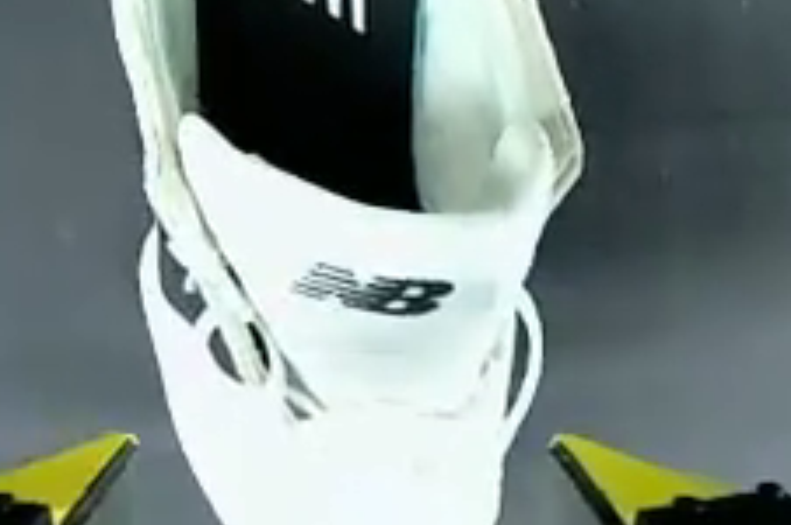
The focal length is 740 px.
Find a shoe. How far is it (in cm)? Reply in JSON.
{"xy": [358, 138], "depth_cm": 18.9}
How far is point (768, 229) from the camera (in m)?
0.245
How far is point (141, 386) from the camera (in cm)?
24.1
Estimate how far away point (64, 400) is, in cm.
24.1
